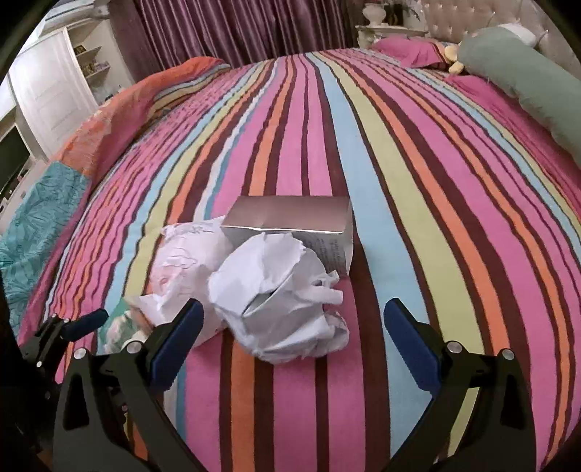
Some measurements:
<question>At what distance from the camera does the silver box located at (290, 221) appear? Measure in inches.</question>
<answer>4.8 inches.</answer>
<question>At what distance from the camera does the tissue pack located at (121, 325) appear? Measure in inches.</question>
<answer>5.1 inches.</answer>
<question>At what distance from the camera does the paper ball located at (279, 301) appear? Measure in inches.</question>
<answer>3.1 inches.</answer>
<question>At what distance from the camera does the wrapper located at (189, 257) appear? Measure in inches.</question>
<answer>5.1 inches.</answer>
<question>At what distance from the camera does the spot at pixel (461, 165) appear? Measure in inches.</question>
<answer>7.4 inches.</answer>
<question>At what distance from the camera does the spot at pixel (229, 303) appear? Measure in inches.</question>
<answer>3.4 inches.</answer>
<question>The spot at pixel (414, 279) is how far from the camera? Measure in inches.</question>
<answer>5.2 inches.</answer>
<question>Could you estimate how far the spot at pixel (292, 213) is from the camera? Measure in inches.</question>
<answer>5.0 inches.</answer>
